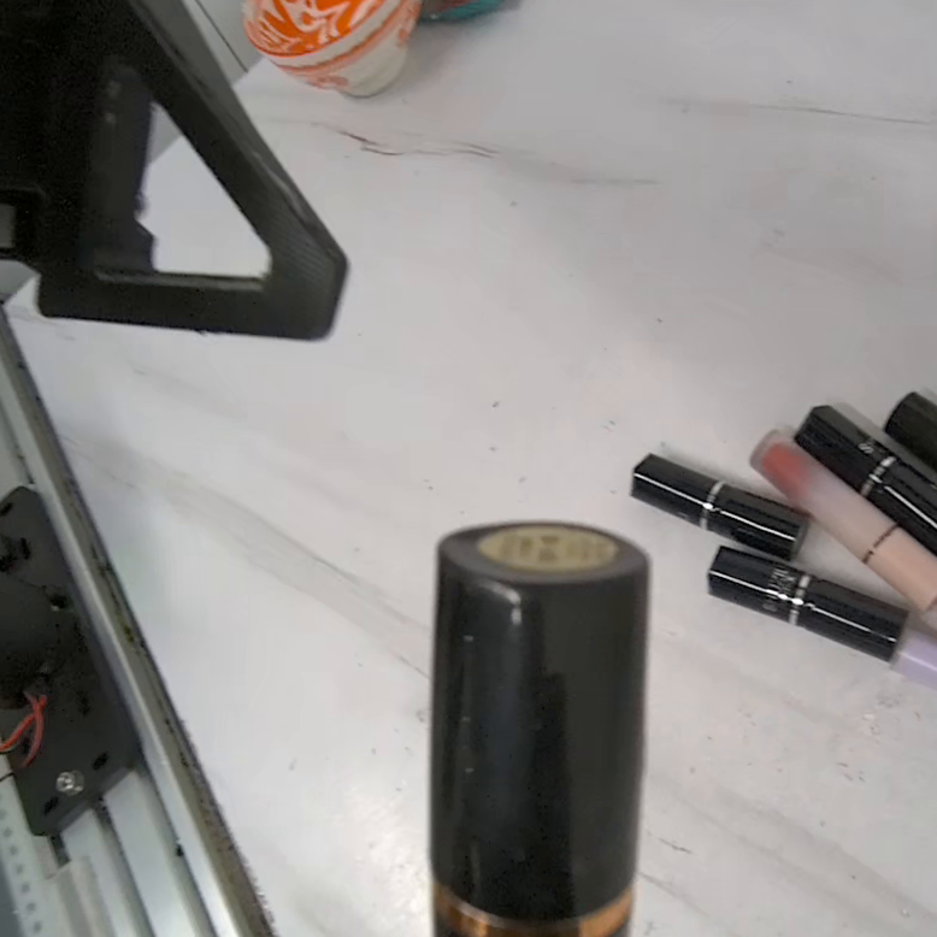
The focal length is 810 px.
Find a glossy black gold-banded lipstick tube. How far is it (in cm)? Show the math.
Pixel: (552, 899)
Opposite edges: (433, 912), (628, 919)
Size in the image = sqrt((628 - 433)^2 + (919 - 912)^2) = 195 px
Real size ≈ 1.9 cm
Depth = focal length * real size / size in the image = 810 * 1.9 / 195 = 7.9 cm
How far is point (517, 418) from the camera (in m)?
0.409
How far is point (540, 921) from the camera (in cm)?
7.4
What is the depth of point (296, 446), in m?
0.450
